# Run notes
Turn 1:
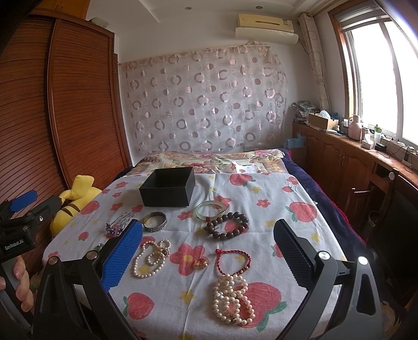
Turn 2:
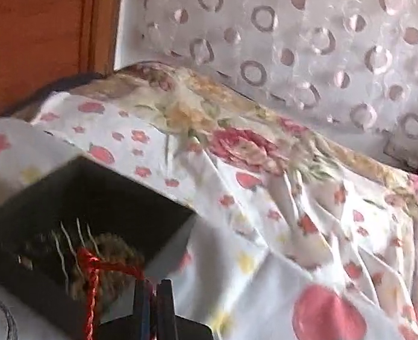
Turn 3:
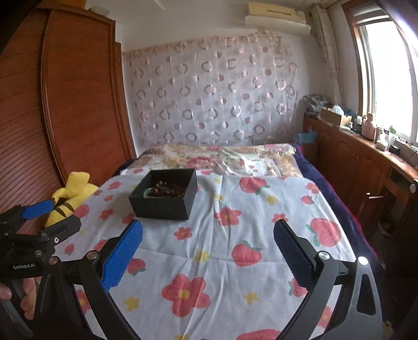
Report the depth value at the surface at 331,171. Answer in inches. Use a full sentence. The surface at 331,171 lies at roughly 51.2 inches from the camera.
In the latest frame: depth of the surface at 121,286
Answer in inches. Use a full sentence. The surface at 121,286 lies at roughly 7.3 inches from the camera.
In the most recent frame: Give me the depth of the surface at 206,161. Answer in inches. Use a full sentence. From where the picture was taken, the surface at 206,161 is about 48.9 inches away.
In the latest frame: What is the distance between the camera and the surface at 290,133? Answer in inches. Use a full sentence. The surface at 290,133 sits 77.5 inches from the camera.
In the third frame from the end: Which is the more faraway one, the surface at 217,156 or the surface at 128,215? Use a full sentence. As for the surface at 217,156 and the surface at 128,215, the farther away is the surface at 217,156.
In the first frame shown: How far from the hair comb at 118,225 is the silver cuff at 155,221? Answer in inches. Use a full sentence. distance from the silver cuff at 155,221 to the hair comb at 118,225 is roughly 3.9 inches
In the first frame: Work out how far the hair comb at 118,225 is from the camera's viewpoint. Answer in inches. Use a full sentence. Seen from the camera, the hair comb at 118,225 lies at a depth of 13.4 inches.
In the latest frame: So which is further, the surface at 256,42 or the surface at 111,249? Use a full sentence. As for the surface at 256,42 and the surface at 111,249, the farther away is the surface at 256,42.
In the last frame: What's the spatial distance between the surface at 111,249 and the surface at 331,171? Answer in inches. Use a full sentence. The estimated distance from the surface at 331,171 to the surface at 111,249 is 71.6 inches.
